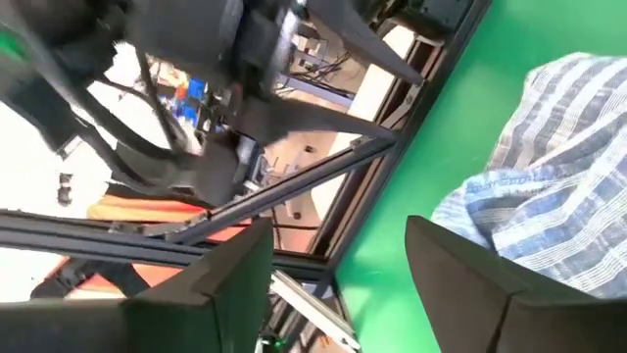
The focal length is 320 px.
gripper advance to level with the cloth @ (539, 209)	62 mm
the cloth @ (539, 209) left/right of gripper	right
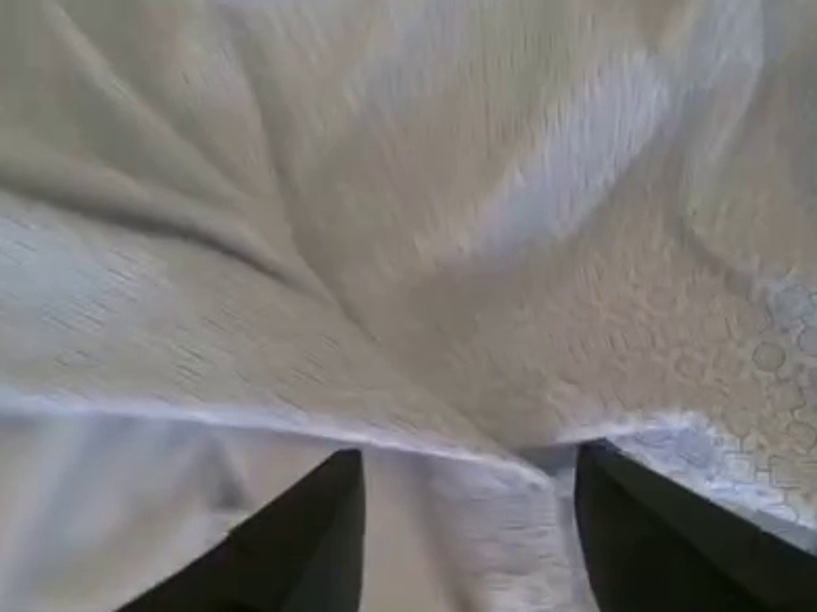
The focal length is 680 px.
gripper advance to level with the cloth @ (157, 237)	72 mm
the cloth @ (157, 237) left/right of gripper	left
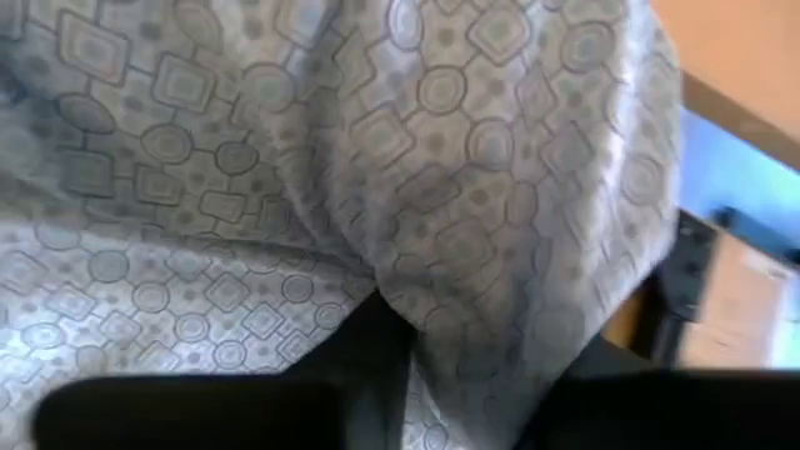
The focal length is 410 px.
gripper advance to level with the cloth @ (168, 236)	27 mm
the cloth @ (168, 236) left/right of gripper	left
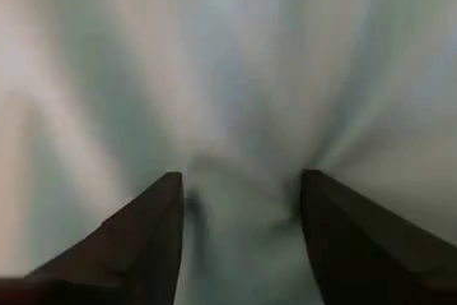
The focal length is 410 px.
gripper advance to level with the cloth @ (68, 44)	25 mm
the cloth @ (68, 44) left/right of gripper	left
